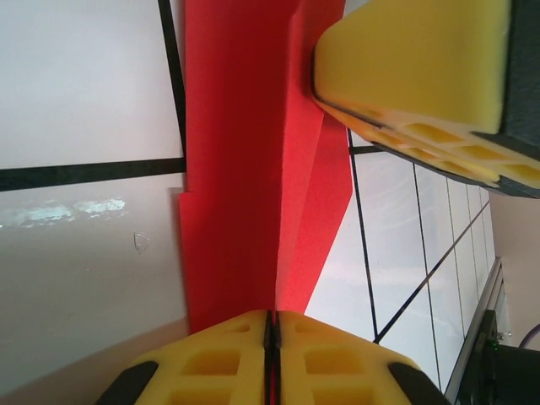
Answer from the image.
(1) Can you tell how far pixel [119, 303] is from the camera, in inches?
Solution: 2.9 in.
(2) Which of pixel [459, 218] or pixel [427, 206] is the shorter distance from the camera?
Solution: Pixel [427, 206].
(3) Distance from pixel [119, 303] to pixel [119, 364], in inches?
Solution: 0.5 in.
